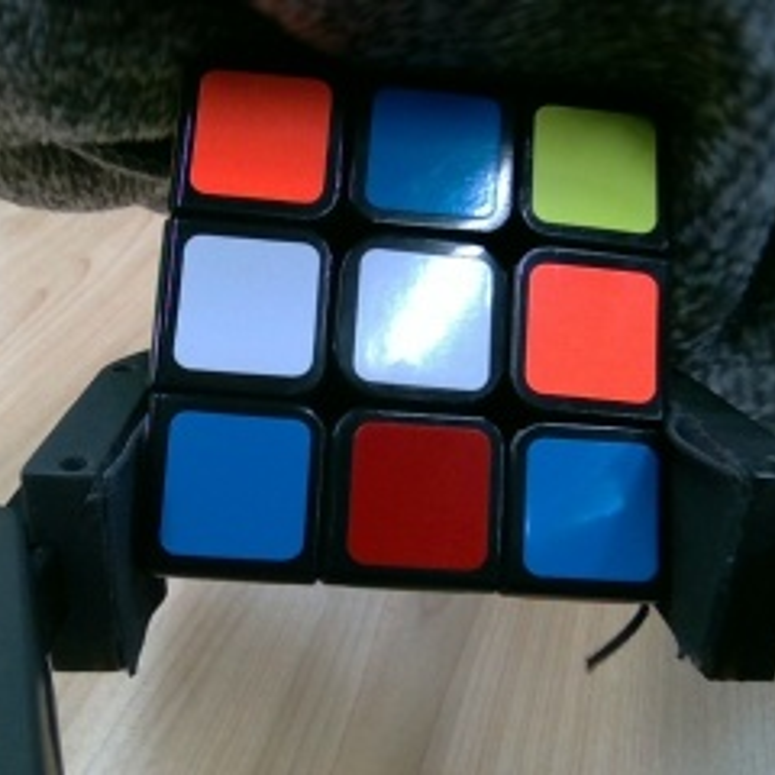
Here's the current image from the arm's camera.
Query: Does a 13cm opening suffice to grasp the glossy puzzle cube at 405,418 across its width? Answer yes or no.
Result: Yes
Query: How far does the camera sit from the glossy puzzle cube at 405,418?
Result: 8.5cm
